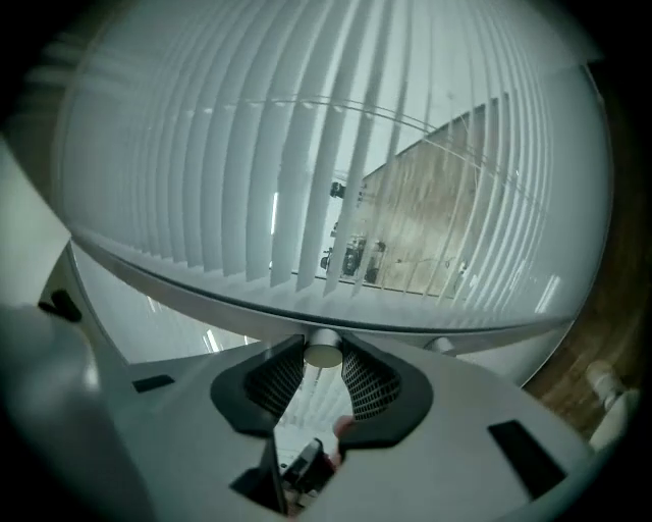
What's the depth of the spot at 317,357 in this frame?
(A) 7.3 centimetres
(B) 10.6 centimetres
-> (B)
